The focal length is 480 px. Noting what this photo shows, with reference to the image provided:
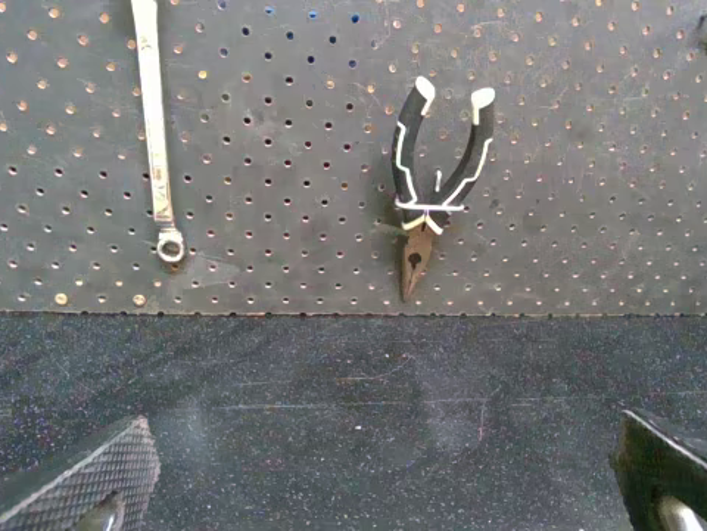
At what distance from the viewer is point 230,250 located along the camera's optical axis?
345 millimetres

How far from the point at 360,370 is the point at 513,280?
0.15 m

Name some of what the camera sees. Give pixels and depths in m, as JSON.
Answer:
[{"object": "slim metal wrench", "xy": [155, 134], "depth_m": 0.301}]

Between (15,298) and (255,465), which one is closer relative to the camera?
(255,465)

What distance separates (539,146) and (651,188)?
0.341ft

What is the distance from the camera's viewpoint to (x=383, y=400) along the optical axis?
304 mm

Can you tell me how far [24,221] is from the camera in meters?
0.32

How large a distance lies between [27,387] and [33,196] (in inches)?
4.71

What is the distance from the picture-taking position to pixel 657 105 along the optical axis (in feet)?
1.08

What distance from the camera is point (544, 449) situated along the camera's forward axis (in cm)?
28.1

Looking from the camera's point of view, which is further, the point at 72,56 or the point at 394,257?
the point at 394,257

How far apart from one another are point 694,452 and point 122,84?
1.055 ft

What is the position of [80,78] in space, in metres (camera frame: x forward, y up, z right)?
(0.287, 0.110, -0.161)

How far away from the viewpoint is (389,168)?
1.084 feet

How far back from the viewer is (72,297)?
0.35 meters

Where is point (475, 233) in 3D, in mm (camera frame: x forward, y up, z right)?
(359, 24, 93)

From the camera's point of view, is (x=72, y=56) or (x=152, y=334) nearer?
(x=72, y=56)

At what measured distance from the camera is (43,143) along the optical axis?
0.988ft
